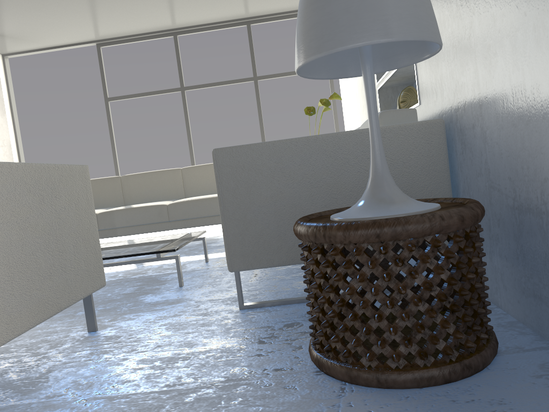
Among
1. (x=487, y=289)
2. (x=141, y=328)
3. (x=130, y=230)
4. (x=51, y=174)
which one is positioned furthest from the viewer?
(x=130, y=230)

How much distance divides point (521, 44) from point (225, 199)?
39.2 inches

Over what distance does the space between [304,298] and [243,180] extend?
0.48m

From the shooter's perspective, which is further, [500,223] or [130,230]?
[130,230]

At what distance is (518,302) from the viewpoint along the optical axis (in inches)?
49.6

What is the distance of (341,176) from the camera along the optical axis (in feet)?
5.36

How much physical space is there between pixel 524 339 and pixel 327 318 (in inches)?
19.5

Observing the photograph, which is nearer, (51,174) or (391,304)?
(391,304)

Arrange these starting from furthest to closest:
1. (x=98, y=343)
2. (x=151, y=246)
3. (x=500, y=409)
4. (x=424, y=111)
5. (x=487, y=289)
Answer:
(x=151, y=246)
(x=424, y=111)
(x=98, y=343)
(x=487, y=289)
(x=500, y=409)

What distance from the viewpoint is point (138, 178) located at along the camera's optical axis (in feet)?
14.2

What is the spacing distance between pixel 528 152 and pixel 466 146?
41 centimetres

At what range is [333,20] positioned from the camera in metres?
1.01

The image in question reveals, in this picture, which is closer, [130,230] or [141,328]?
[141,328]

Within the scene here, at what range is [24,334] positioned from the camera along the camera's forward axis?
5.87ft

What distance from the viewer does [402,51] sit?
49.3 inches

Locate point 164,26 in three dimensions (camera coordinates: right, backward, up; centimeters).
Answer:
(-137, -596, 225)

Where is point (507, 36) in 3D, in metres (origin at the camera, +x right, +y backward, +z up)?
(0.56, -1.14, 0.40)

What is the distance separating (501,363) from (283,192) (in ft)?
2.82

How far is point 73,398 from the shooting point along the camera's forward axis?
115cm

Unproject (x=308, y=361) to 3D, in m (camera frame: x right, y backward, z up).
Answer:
(0.08, -1.19, -0.39)

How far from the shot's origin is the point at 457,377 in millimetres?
974

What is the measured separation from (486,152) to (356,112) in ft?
9.02

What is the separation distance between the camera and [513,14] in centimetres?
110
